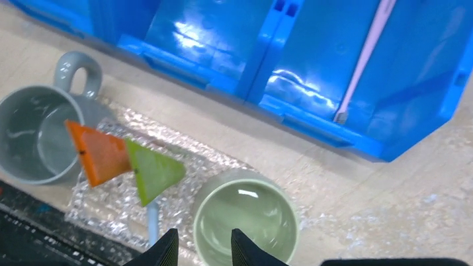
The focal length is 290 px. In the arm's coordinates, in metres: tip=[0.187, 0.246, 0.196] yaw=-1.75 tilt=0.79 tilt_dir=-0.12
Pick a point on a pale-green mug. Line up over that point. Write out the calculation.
Pale-green mug: at (242, 202)
Where the gripper would land: (214, 203)
Error right in the picture ≈ 0.032 m
Error up in the picture ≈ 0.002 m
Picture right, in the arm's axes = (cos(yaw), sin(yaw)) = (cos(-1.75), sin(-1.75)) = (-0.178, -0.984)
Picture up, in the arm's axes = (-sin(yaw), cos(yaw)) = (0.984, -0.178)
Move = error right × picture right + error up × picture up = 0.032 × (-0.178, -0.984) + 0.002 × (0.984, -0.178) = (-0.004, -0.032) m
Target = tip + move = (0.187, 0.246) + (-0.004, -0.032) = (0.183, 0.214) m
Distance to move = √((-0.004)² + (-0.032)²) = 0.032 m
Lined up already (within 0.02 m)? 0.032 ≥ 0.02, so no
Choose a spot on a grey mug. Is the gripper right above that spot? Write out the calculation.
Grey mug: at (32, 149)
Where the gripper would land: (214, 203)
Error right in the picture ≈ -0.194 m
Error up in the picture ≈ 0.059 m
Picture right, in the arm's axes = (cos(yaw), sin(yaw)) = (cos(-1.75), sin(-1.75)) = (-0.178, -0.984)
Picture up, in the arm's axes = (-sin(yaw), cos(yaw)) = (0.984, -0.178)
Move = error right × picture right + error up × picture up = -0.194 × (-0.178, -0.984) + 0.059 × (0.984, -0.178) = (0.093, 0.180) m
Target = tip + move = (0.187, 0.246) + (0.093, 0.180) = (0.280, 0.426) m
Distance to move = √(0.093² + 0.180²) = 0.203 m
Lined up (within 0.02 m)? 0.203 ≥ 0.02, so no
